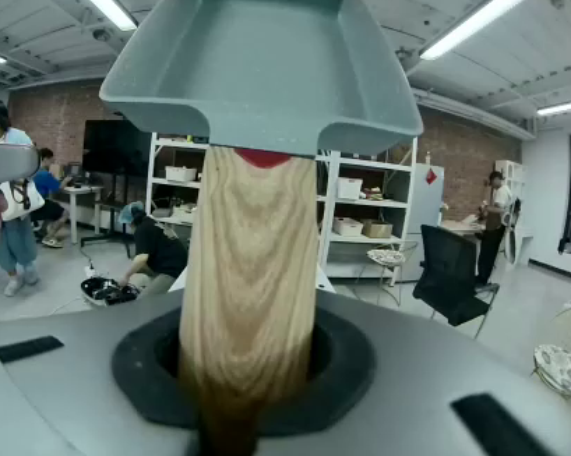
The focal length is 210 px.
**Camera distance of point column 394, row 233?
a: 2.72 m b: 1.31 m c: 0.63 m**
a

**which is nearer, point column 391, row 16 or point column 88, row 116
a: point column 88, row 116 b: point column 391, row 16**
b

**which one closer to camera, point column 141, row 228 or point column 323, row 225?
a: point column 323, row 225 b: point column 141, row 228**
b

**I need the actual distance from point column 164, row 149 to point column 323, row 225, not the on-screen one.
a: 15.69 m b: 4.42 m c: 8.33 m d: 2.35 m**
d

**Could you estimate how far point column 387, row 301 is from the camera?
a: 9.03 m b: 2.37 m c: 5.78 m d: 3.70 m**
b

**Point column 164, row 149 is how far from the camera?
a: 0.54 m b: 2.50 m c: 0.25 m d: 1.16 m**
b

